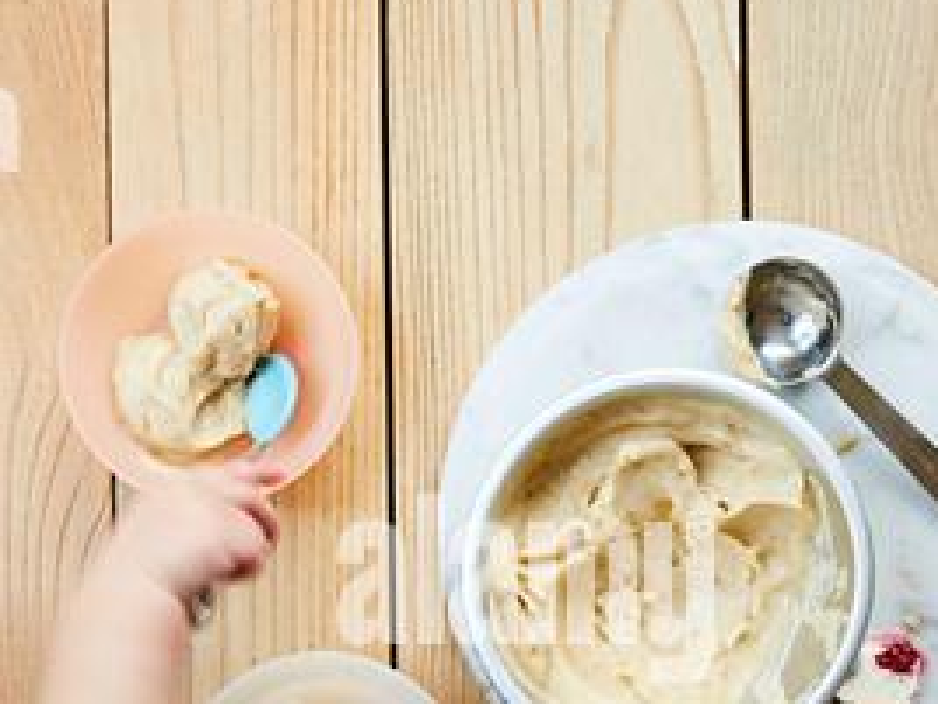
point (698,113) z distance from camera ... 140.7 centimeters
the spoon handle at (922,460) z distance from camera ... 136.6 centimeters
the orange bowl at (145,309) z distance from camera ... 139.5 centimeters
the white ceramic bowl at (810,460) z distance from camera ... 133.1 centimeters
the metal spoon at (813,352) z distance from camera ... 136.9 centimeters
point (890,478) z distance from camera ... 137.4 centimeters
